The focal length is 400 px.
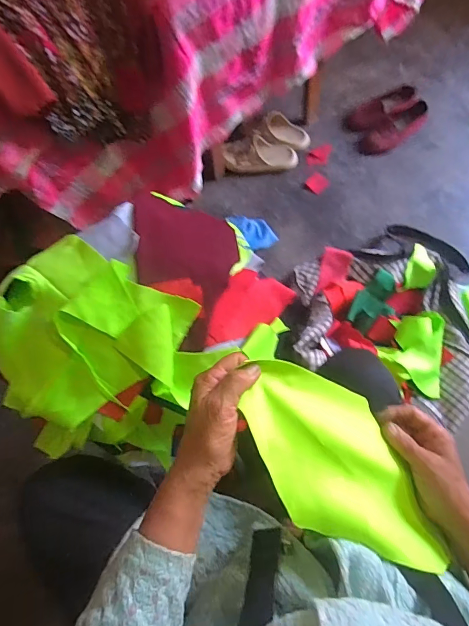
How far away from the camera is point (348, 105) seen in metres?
1.291

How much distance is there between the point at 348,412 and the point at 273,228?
0.789m

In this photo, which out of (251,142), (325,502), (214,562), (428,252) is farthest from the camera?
(251,142)

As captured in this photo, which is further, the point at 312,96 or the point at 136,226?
the point at 312,96

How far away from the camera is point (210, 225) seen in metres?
0.555

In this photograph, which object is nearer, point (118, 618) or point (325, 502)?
point (118, 618)

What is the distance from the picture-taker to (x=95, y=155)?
2.746ft

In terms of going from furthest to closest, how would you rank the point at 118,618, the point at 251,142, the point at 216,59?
1. the point at 251,142
2. the point at 216,59
3. the point at 118,618

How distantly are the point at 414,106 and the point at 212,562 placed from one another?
128.1 cm

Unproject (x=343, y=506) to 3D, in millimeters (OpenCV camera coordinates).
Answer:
(102, 181, 378)

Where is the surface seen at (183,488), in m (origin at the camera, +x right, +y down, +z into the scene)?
(-0.042, 0.145, 0.334)

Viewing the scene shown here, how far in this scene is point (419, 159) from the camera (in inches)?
48.12

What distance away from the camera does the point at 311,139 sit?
122.9cm

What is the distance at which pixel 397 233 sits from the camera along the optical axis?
1.080m

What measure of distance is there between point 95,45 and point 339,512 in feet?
2.573

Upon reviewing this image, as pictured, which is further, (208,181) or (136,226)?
(208,181)

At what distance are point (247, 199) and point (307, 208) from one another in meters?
0.174

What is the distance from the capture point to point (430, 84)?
4.382ft

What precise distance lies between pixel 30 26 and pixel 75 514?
70.8cm

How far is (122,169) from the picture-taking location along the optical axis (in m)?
0.900

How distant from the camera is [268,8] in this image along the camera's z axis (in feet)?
2.407

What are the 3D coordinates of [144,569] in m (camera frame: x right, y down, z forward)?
(-0.071, 0.201, 0.317)

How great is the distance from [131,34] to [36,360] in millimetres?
572
